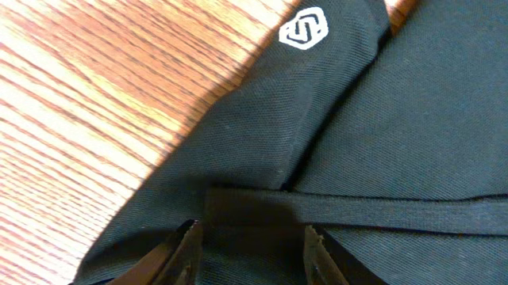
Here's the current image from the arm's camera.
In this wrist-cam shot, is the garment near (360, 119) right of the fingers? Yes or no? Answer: yes
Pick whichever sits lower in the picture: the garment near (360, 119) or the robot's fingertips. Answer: the robot's fingertips
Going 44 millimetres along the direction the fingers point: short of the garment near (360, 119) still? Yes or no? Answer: no
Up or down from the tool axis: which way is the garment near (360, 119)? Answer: up
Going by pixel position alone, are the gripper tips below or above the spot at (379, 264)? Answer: above
